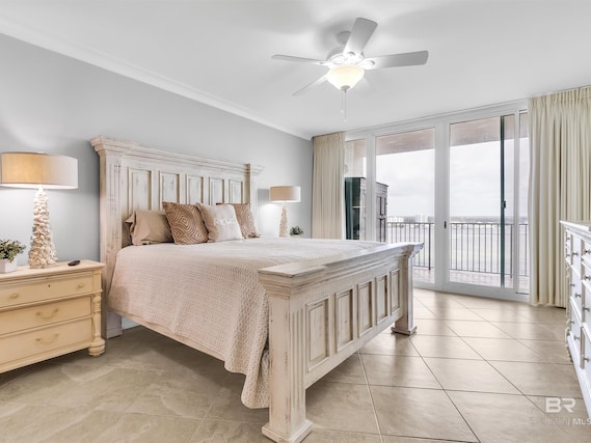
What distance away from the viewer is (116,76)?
2.84 meters

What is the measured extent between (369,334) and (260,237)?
187 centimetres

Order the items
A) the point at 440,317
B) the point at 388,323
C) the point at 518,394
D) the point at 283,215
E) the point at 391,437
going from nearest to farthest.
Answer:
1. the point at 391,437
2. the point at 518,394
3. the point at 388,323
4. the point at 440,317
5. the point at 283,215

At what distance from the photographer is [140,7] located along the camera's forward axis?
6.83 feet

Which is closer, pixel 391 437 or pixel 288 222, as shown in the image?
pixel 391 437

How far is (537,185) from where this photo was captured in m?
3.77

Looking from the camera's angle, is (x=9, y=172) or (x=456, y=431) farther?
(x=9, y=172)

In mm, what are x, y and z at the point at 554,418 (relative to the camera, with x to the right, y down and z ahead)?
(1339, 1025, 1650)

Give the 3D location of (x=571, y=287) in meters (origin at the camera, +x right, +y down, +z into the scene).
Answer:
(1.87, 0.45, 2.16)

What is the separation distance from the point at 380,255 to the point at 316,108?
8.51 ft

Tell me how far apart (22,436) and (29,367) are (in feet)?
2.92

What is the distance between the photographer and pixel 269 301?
1.45 m

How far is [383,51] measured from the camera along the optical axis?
2.66 metres

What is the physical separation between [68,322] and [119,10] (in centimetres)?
225

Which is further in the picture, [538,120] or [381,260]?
[538,120]

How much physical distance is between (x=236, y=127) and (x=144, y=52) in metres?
1.56

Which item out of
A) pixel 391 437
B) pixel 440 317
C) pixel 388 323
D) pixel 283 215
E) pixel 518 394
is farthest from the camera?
pixel 283 215

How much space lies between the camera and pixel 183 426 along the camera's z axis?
60.0 inches

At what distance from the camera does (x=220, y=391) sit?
1863 millimetres

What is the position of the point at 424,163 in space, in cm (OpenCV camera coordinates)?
(192, -87, 467)

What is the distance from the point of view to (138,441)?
141 cm

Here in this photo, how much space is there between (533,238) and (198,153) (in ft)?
13.5

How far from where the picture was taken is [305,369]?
1521mm
